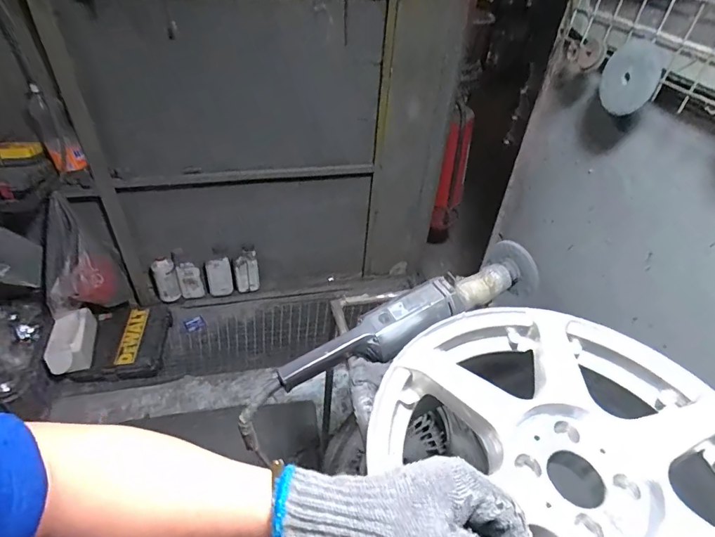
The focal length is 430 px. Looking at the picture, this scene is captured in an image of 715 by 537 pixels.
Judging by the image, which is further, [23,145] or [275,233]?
[275,233]

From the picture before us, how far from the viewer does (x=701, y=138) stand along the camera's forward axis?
660mm

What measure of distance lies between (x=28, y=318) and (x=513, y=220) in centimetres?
159.1

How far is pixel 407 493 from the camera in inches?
10.42

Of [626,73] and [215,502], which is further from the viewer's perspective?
[626,73]

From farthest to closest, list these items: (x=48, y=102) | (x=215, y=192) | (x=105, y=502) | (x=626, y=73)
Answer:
(x=215, y=192) → (x=48, y=102) → (x=626, y=73) → (x=105, y=502)

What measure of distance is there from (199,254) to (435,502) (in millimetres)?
1599

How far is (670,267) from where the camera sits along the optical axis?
72.6 centimetres

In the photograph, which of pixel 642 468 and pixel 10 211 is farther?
pixel 10 211

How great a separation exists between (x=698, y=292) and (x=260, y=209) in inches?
53.42

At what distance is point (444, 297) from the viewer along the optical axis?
2.525 feet

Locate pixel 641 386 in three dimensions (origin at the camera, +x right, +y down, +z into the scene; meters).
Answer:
(0.361, 0.150, 0.541)

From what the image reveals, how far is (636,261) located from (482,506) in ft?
2.243

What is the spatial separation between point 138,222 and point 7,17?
66.8 cm

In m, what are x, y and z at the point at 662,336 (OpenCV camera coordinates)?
(0.532, 0.118, 0.742)

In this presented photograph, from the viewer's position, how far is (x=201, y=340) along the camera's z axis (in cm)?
165.8

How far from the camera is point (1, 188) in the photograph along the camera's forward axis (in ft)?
3.799

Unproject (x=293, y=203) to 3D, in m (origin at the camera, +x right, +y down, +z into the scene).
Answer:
(-0.248, -0.254, 1.662)

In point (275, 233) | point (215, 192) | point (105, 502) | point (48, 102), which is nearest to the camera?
point (105, 502)

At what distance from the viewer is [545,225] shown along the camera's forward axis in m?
1.008

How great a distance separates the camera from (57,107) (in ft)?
3.818

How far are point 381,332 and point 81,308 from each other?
3.902 ft

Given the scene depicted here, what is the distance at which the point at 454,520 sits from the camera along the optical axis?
0.262m
